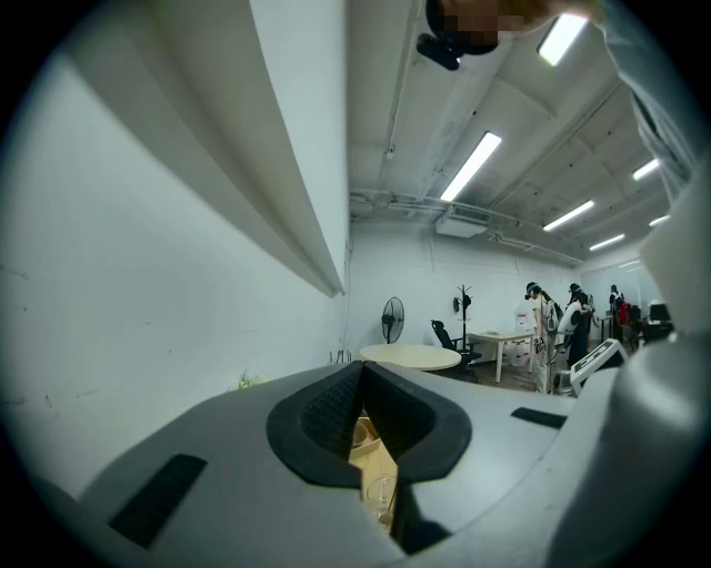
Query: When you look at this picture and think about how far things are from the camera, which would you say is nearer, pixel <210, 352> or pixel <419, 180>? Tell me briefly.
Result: Pixel <210, 352> is closer.
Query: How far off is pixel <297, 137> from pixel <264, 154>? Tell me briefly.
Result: Estimated: 8.6 centimetres.
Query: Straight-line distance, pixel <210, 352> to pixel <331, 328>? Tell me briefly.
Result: I get 205.4 centimetres.
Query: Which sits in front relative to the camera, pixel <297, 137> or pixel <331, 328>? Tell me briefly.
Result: The nearer one is pixel <297, 137>.
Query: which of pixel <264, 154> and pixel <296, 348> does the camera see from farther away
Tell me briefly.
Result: Pixel <296, 348> is further.
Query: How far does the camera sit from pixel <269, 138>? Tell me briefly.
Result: Close to 26.4 centimetres.
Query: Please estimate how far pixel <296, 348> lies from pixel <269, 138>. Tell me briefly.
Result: Around 96.4 centimetres, point to point.
